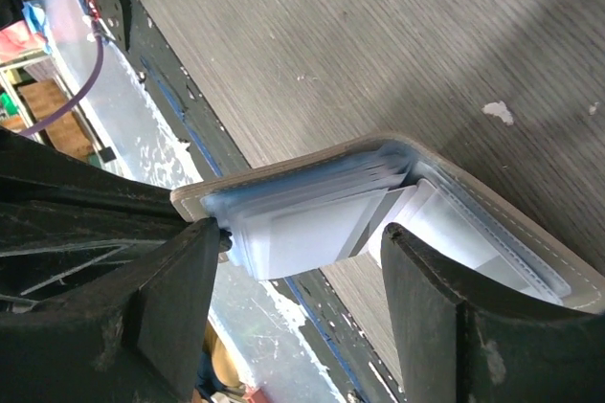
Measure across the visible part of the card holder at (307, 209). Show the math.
Real size ≈ 11.3 cm
Opposite edges: (174, 191), (539, 227)
Apparent size = √((539 - 174)² + (227 - 191)²) = 367 px
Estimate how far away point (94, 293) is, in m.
0.082
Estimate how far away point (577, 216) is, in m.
0.126
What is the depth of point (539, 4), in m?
0.109
